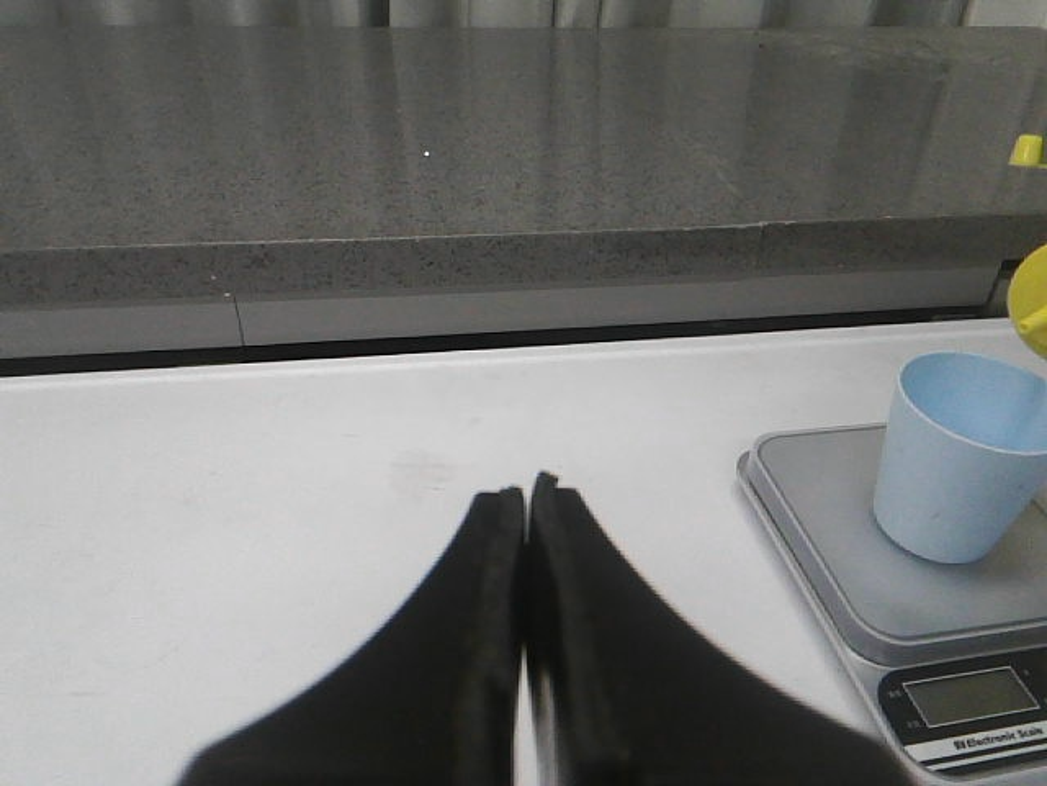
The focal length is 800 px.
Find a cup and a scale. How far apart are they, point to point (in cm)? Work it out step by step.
Cup: at (966, 441), depth ≈ 33.7 cm
Scale: at (939, 645), depth ≈ 36.2 cm
Gap across the image ≈ 9.4 cm
Depth gap = 36.2 − 33.7 = 2.5 cm
Distance = √(gap across the image² + depth gap²) = √(9.4² + 2.5²) = 9.7 cm
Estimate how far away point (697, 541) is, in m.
0.451
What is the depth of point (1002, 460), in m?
0.337
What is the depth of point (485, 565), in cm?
9.6
